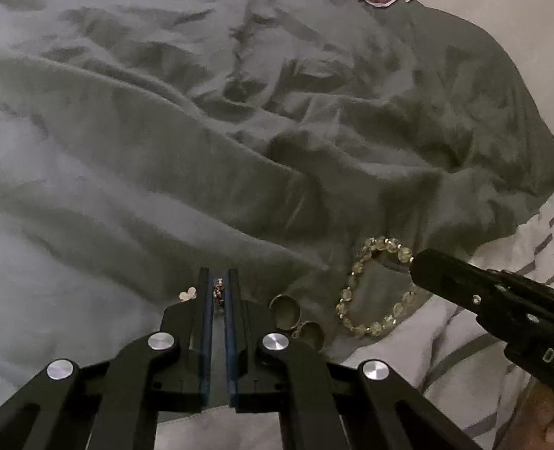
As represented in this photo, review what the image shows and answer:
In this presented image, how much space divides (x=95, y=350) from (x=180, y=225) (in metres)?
0.075

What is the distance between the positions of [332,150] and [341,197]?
3.2 centimetres

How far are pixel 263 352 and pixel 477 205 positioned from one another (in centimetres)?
29.0

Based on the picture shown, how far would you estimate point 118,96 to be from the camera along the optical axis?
15.6cm

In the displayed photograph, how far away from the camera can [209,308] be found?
0.312ft

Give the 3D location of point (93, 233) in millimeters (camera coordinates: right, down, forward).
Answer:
(-85, 5, 132)

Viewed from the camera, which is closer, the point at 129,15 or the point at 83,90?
the point at 83,90

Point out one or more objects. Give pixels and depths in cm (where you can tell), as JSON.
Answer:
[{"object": "pale beaded bracelet", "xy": [375, 290]}, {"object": "pale flower charm", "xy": [188, 294]}, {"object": "grey duvet", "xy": [118, 118], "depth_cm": 15.6}]

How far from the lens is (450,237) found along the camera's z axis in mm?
244

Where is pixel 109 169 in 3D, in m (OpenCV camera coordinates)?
(-0.087, -0.029, 0.149)

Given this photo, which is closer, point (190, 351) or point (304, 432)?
point (304, 432)

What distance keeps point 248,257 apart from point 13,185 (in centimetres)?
12.8

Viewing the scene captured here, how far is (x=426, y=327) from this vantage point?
17.2 cm

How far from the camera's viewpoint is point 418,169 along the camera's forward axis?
0.229 meters

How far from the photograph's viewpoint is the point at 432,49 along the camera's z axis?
0.470m

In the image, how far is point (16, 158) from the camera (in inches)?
4.66

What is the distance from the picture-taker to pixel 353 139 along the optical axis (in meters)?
0.245

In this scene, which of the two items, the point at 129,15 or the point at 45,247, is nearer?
the point at 45,247
